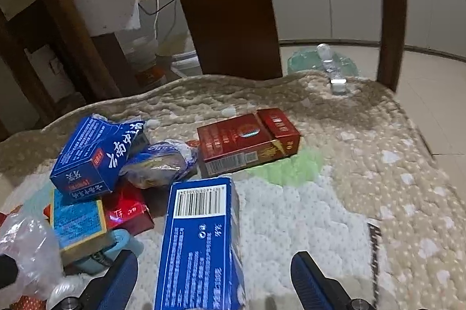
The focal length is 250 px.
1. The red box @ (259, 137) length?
9.2 cm
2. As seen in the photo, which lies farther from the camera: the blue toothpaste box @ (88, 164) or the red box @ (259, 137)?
The red box
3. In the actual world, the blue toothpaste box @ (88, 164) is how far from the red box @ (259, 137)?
14.7 cm
